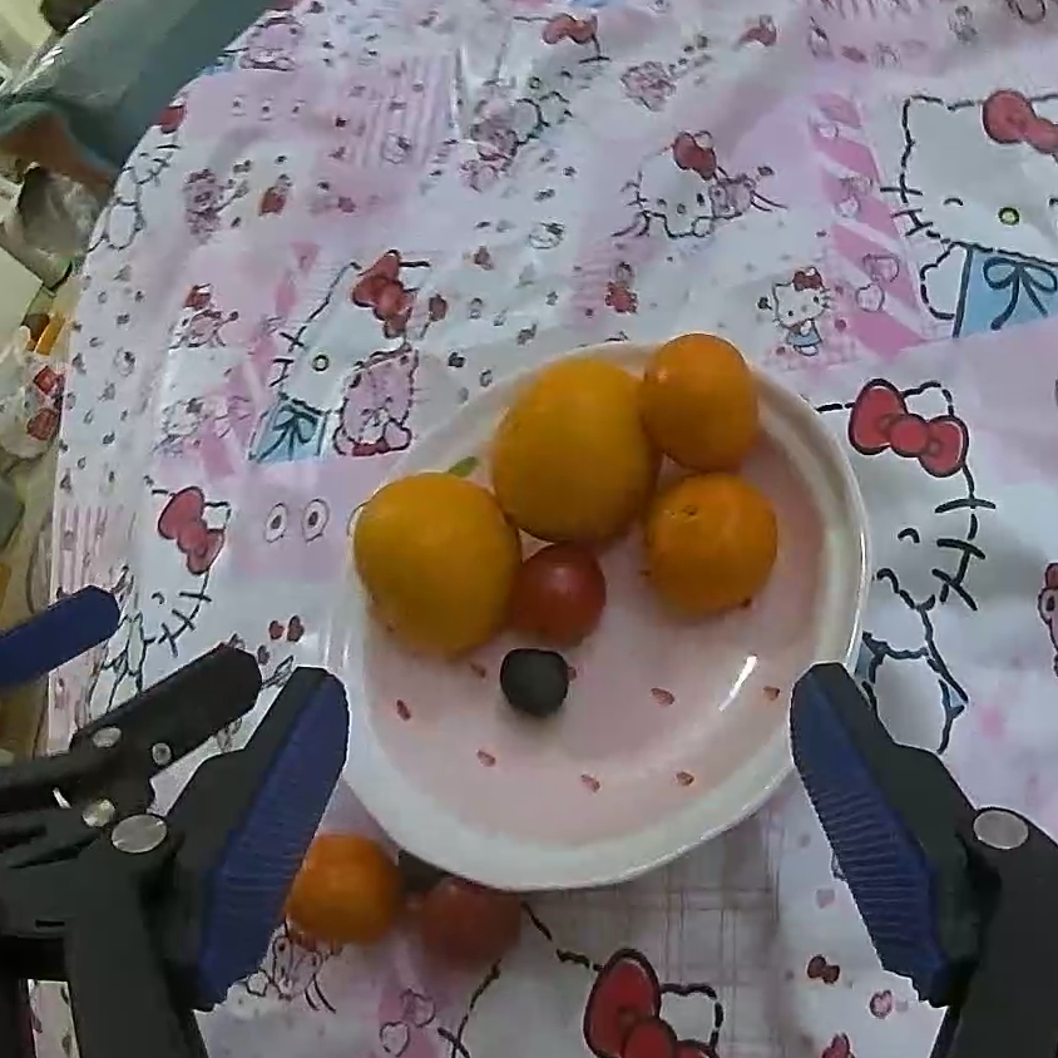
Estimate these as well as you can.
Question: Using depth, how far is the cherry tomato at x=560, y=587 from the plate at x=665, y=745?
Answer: About 6.2 cm apart.

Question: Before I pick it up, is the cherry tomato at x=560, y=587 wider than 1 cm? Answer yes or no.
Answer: Yes

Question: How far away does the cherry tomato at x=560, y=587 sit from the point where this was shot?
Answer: Depth: 25.5 cm.

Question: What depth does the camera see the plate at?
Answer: 23.1 cm from the camera.

